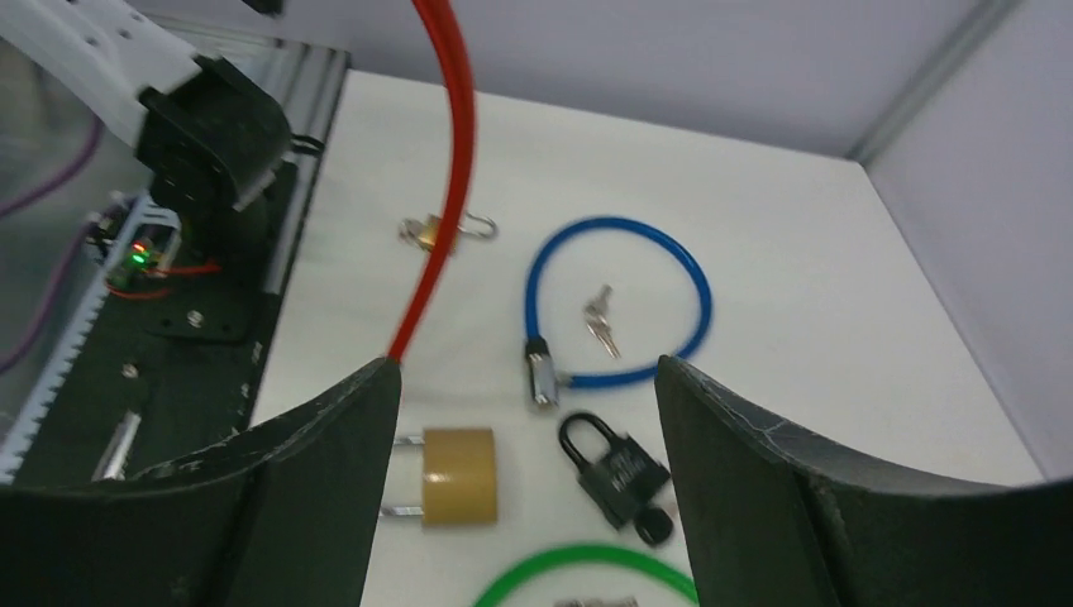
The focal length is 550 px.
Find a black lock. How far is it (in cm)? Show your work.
Pixel: (628, 477)
Edges: (561, 426), (672, 527)
Apparent span = √((672 - 561)² + (527 - 426)²) = 150 px
Actual span ≈ 10.8 cm
Depth = focal length · actual span / apparent span = 550 · 10.8 / 150 = 39.6 cm
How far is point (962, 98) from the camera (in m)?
0.66
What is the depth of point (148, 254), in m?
0.43
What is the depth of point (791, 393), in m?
0.50
